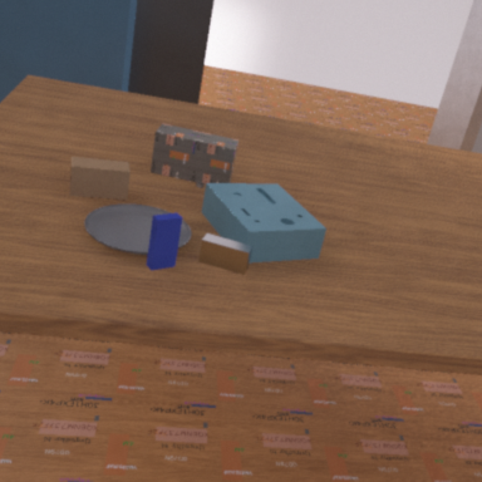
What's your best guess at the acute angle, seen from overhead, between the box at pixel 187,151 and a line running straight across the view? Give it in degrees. 6°.
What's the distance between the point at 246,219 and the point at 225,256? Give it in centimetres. 8.0 cm.
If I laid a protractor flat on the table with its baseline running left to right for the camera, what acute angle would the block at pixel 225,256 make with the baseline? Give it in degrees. 15°.
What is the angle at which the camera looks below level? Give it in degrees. 27°.
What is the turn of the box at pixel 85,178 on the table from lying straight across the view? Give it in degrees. 13°.
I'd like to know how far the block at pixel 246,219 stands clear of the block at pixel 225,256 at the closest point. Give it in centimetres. 0.9 cm.
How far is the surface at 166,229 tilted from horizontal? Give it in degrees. 90°.
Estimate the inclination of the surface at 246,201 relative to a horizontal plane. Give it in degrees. 1°.
